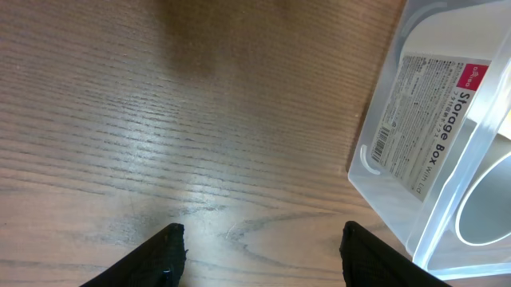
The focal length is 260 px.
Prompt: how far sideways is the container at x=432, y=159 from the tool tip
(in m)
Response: Probably 0.099 m right.

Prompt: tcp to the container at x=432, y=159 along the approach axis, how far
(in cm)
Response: Approx. 5.9 cm.

